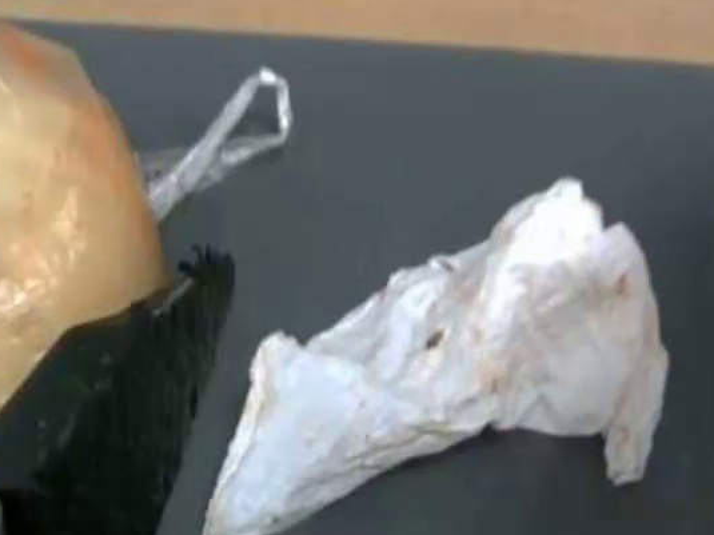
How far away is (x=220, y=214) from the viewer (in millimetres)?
195

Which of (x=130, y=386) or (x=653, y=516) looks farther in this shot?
(x=653, y=516)

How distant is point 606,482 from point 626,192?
80 mm

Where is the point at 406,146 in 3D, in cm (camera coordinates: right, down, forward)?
(1.7, -2.9, 20.9)

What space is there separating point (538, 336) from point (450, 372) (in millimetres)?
20

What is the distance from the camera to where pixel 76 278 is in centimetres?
15.3

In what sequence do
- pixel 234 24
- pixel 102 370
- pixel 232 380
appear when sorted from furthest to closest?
pixel 234 24 > pixel 232 380 > pixel 102 370

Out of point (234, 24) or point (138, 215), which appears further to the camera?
point (234, 24)

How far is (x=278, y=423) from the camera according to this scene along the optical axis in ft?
0.458

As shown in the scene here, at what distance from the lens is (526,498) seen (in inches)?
5.87

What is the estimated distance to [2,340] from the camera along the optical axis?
142mm

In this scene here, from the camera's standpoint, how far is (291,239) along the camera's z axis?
0.190 m

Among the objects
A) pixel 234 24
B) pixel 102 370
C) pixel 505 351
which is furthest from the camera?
pixel 234 24

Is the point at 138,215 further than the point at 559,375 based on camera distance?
Yes

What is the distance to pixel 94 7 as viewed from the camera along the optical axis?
0.805 ft

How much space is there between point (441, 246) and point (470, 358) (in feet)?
0.183

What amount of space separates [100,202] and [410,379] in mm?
79

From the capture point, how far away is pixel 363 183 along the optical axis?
7.91 inches

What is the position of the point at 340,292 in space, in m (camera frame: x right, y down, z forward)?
(-0.004, 0.005, 0.180)

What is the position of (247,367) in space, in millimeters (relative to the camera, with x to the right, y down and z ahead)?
(-27, 19, 168)

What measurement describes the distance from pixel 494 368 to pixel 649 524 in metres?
0.050

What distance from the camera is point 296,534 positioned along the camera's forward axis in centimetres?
14.7
